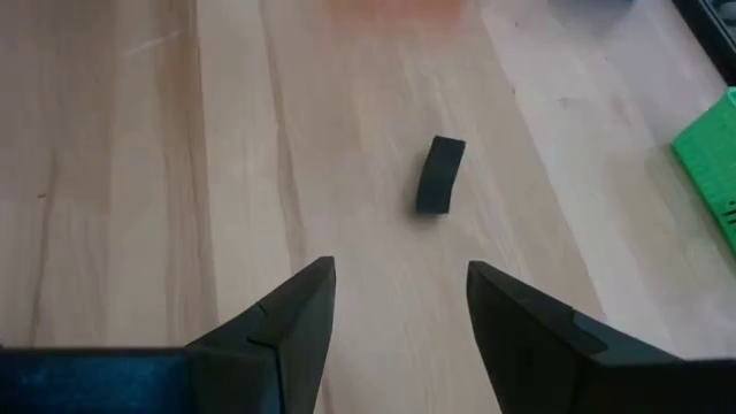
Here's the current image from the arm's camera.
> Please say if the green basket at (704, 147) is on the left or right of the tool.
Easy: right.
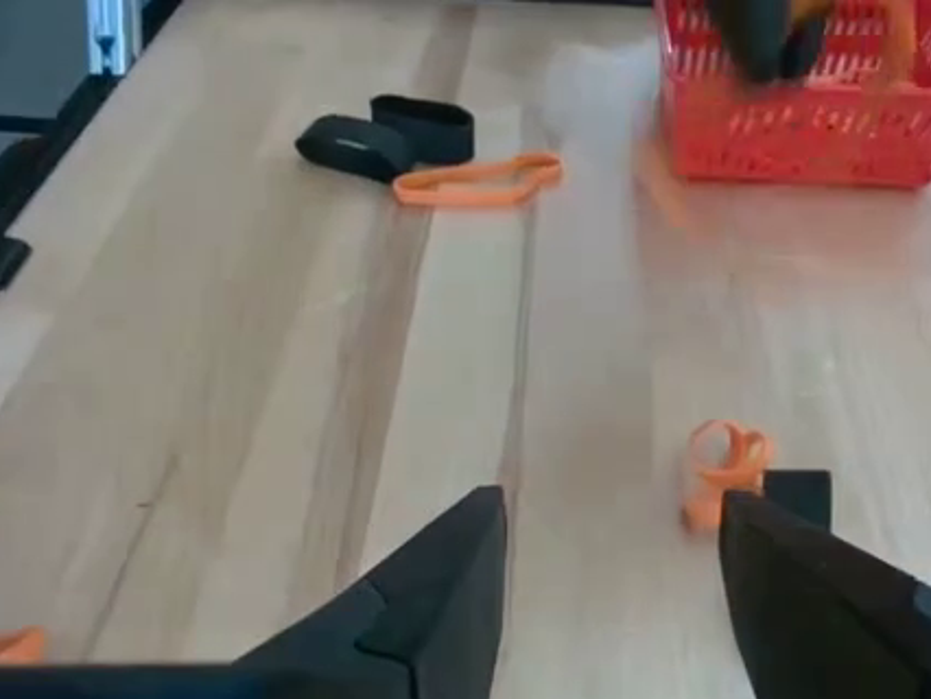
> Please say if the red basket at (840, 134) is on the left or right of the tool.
Easy: right.
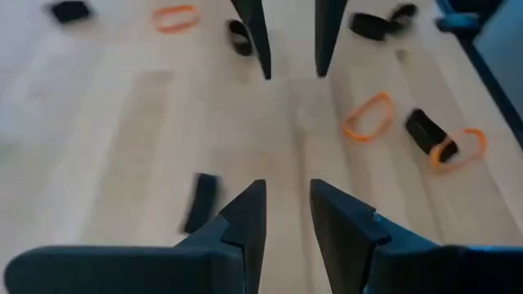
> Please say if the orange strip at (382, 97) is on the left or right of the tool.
Easy: right.
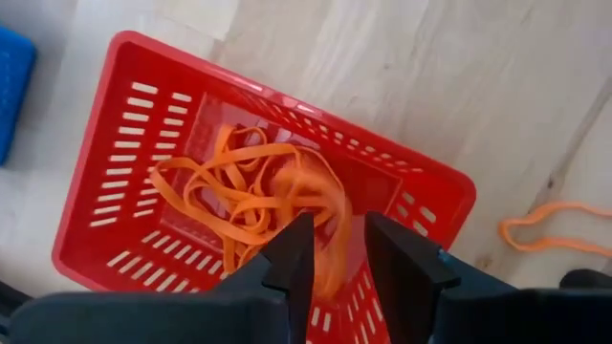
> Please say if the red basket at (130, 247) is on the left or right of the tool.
Easy: left.
